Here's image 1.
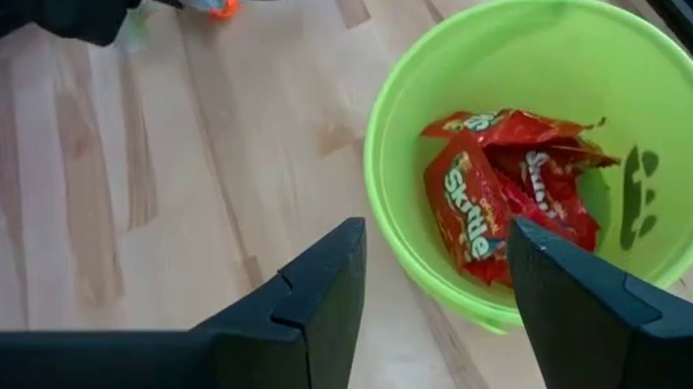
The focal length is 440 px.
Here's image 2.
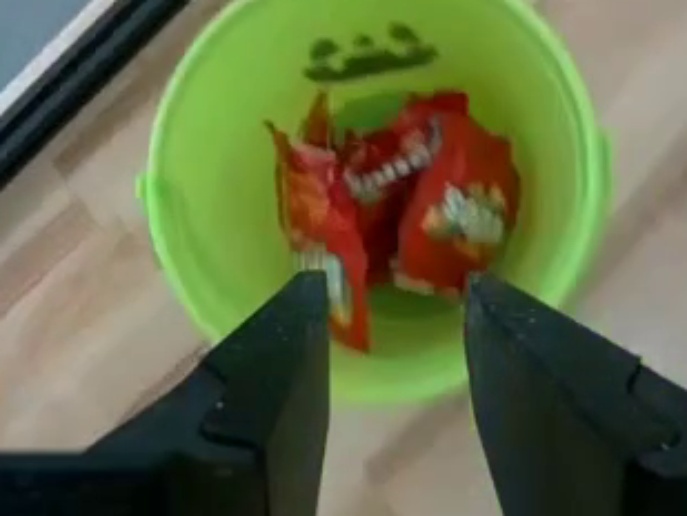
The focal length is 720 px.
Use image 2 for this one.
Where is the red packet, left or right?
right
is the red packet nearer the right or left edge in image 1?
right
